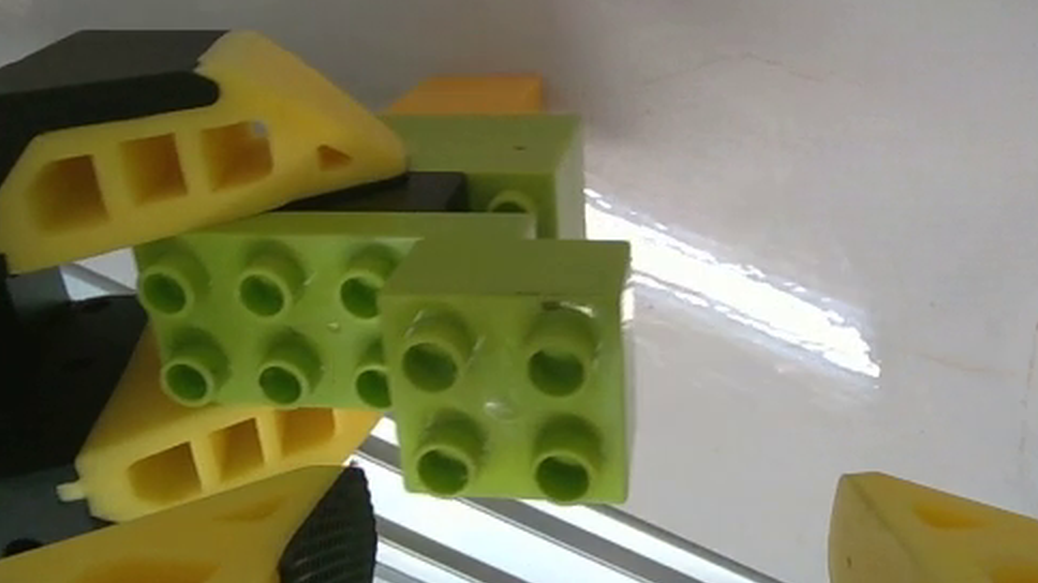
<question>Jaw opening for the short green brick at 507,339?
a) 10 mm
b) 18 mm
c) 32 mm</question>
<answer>c)</answer>
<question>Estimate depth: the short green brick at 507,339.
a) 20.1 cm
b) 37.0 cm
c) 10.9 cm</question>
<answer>c)</answer>
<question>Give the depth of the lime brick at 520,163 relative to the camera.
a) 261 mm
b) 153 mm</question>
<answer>b)</answer>
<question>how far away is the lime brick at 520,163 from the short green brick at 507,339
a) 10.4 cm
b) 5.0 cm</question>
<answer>b)</answer>
